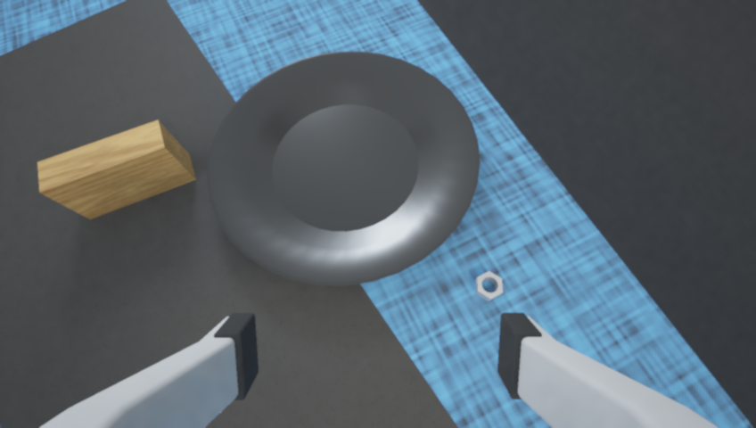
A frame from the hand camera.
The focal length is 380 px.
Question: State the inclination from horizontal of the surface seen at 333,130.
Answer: 0°

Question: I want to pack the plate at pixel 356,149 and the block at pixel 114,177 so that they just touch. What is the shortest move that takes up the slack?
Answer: 0.019 metres

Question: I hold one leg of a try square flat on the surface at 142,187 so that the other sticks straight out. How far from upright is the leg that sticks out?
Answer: 90°

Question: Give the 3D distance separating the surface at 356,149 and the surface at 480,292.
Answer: 0.143 metres

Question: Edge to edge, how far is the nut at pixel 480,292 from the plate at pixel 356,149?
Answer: 0.033 metres

